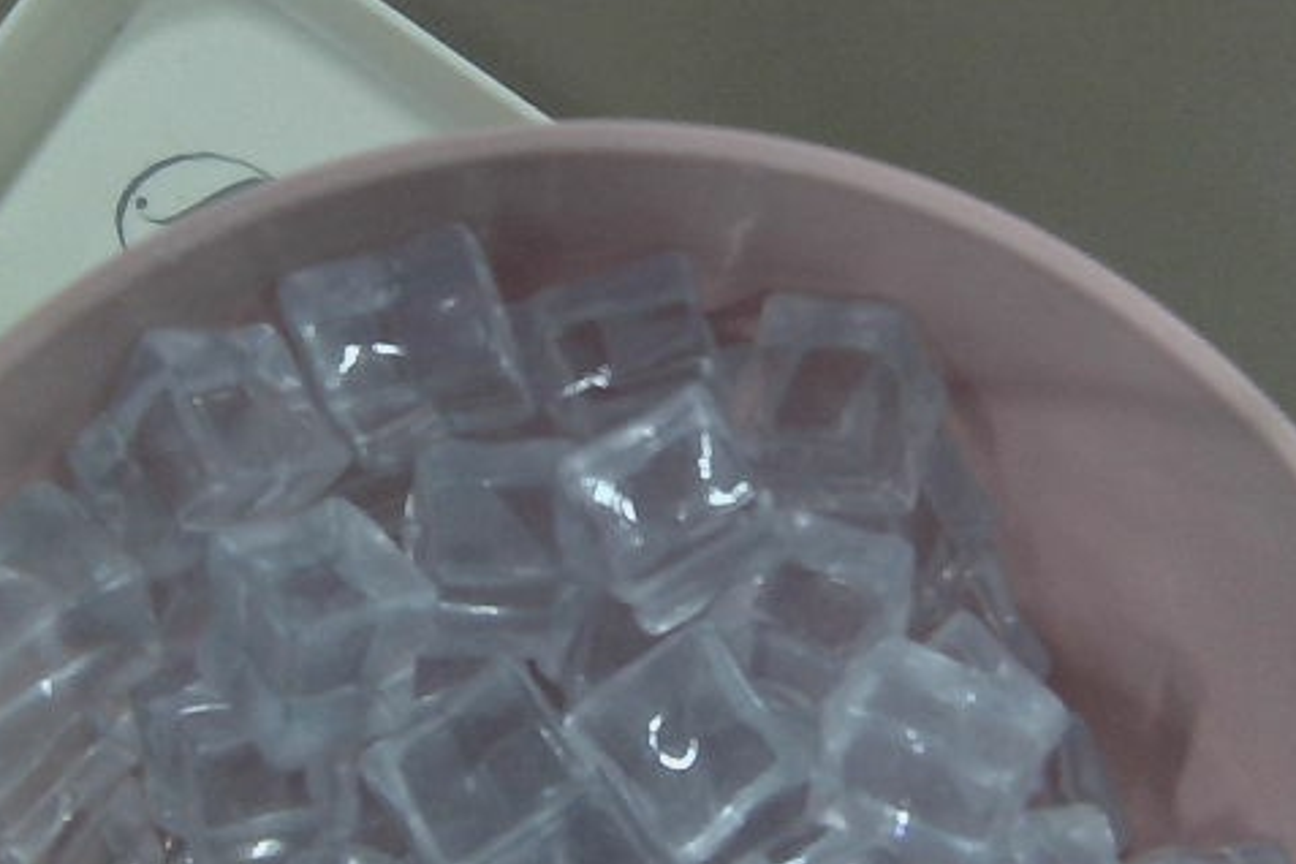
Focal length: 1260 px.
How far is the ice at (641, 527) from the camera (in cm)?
16.1
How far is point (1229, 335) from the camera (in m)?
0.235
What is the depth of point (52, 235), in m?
0.230
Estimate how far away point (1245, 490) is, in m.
0.142
